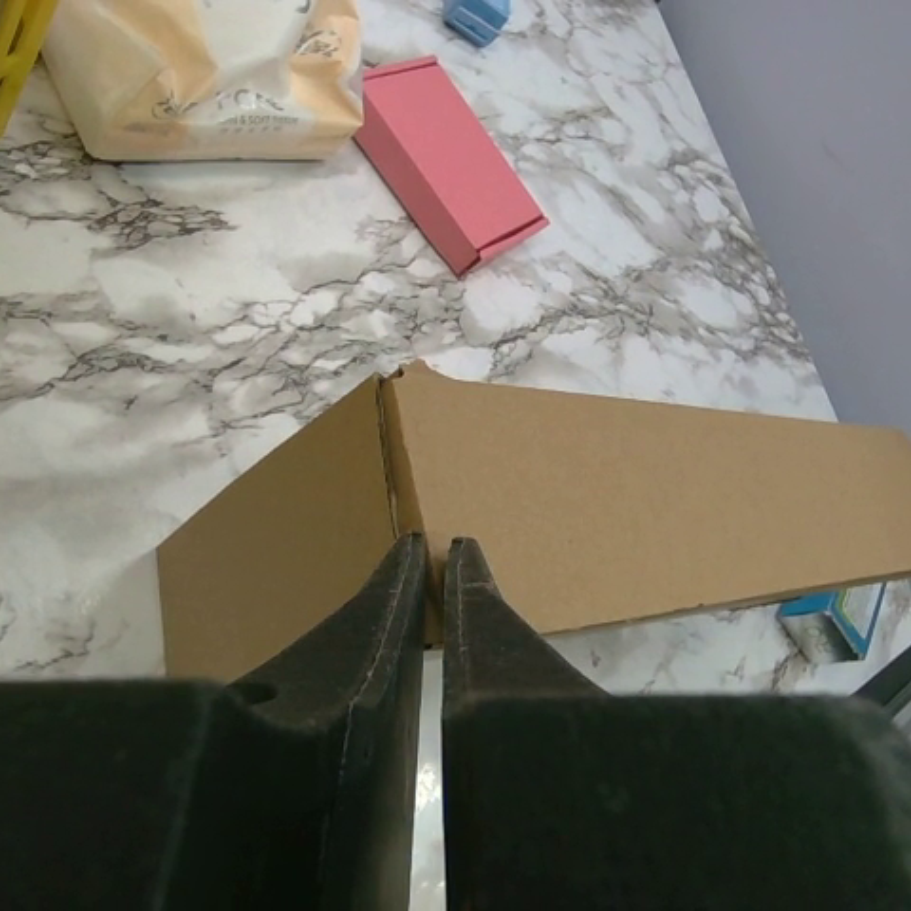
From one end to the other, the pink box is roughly 12.9 centimeters.
